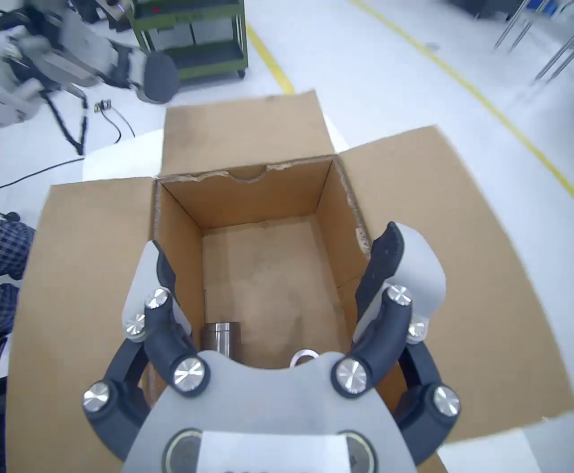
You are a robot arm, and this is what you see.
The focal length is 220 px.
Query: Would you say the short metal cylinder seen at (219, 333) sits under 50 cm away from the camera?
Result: yes
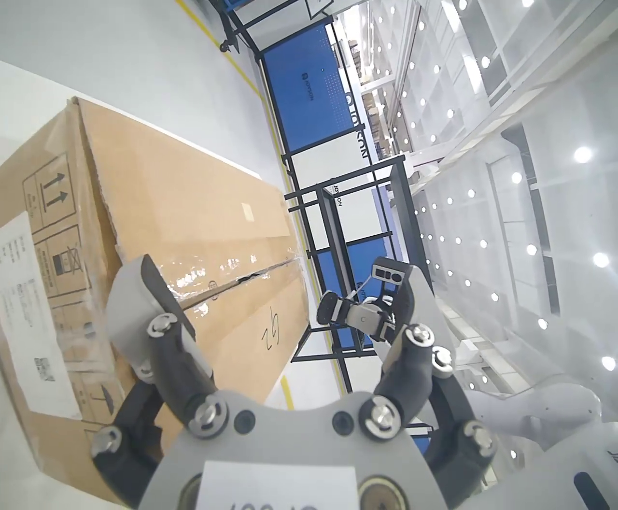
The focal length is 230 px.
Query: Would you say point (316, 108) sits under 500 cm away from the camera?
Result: yes
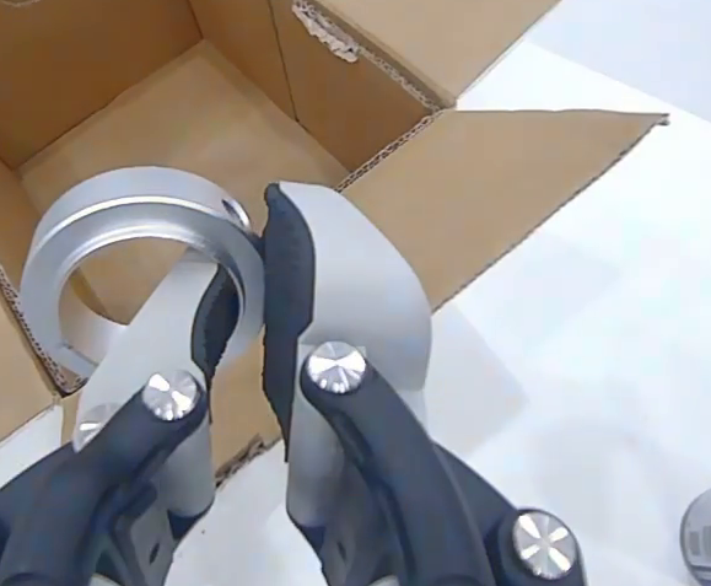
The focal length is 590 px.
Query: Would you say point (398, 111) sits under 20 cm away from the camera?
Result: no
